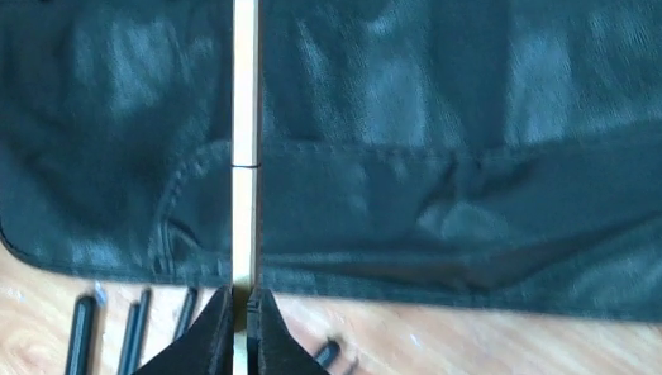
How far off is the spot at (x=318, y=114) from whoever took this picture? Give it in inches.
9.3 inches
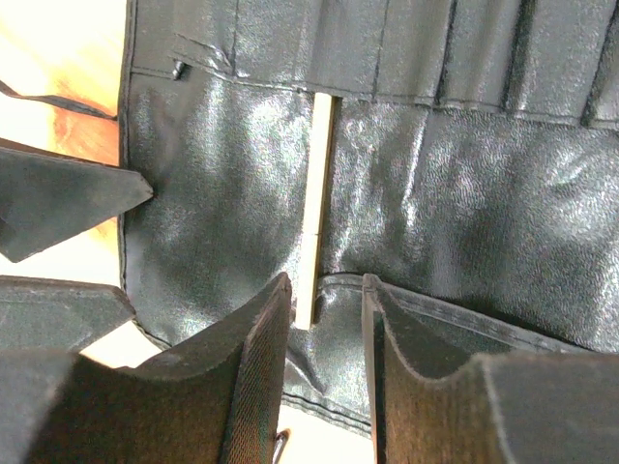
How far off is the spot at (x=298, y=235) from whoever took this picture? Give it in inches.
6.9 inches
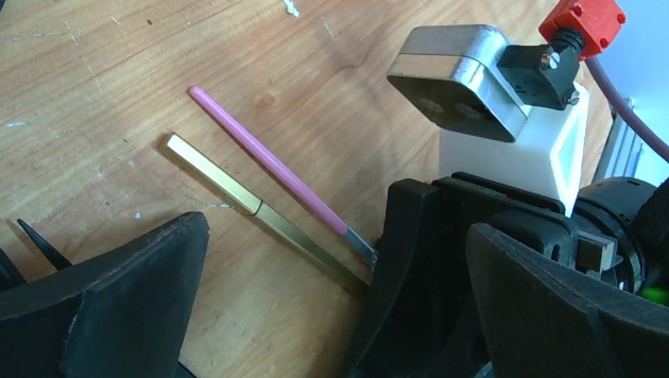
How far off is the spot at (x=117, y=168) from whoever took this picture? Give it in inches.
5.4 inches
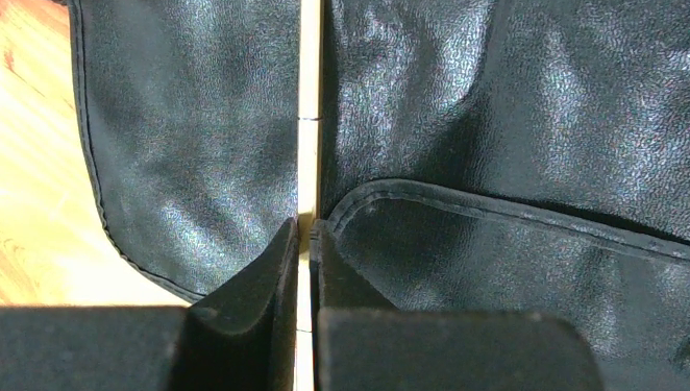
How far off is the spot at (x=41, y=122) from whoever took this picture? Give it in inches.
7.3 inches
